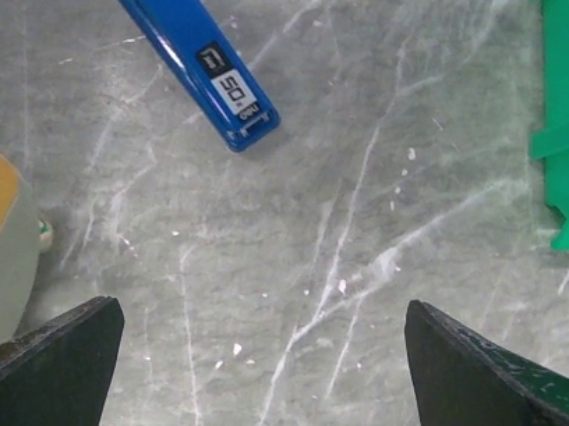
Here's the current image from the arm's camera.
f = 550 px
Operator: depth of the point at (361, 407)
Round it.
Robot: approximately 30 centimeters
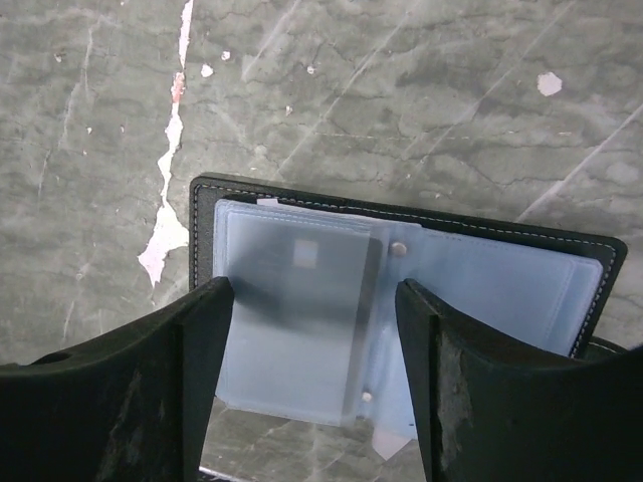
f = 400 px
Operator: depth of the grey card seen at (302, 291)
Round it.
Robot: approximately 15 centimeters
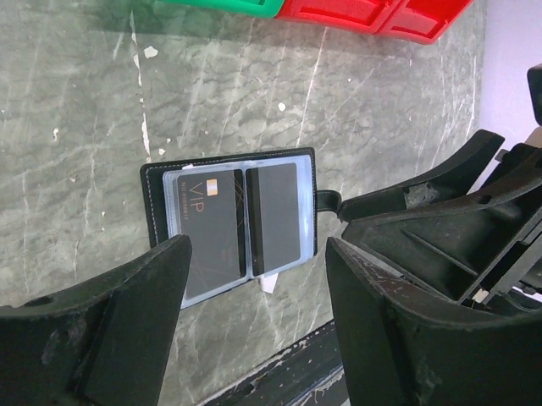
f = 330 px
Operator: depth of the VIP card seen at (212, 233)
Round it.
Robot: approximately 24 centimeters
